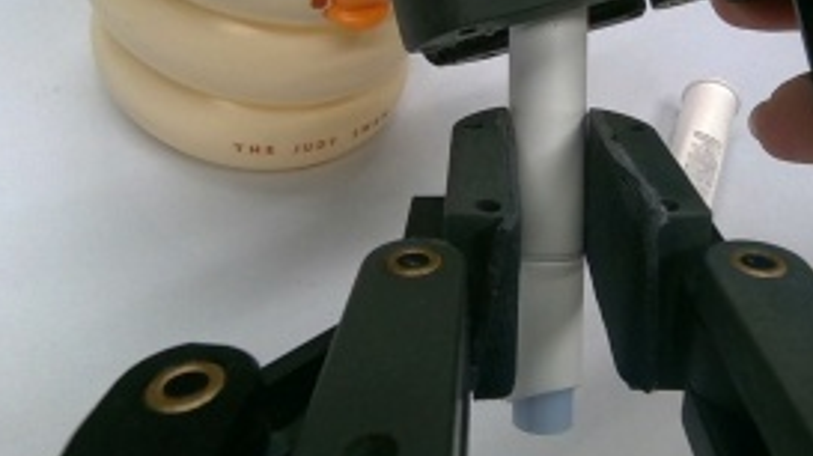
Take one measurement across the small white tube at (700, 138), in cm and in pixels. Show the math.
Real size ≈ 2.2 cm
Edge pixels: (673, 132), (725, 145)
Apparent size = √((725 - 673)² + (145 - 132)²) = 54 px
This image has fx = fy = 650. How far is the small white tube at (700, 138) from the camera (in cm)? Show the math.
Depth = focal length × real size / apparent size = 650 × 2.2 / 54 = 26.5 cm
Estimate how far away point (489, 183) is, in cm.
8.5
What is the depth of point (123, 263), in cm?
18.2
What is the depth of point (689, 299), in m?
0.077
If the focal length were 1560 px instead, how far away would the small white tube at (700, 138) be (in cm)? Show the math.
Depth = focal length × real size / apparent size = 1560 × 2.2 / 54 = 63.6 cm
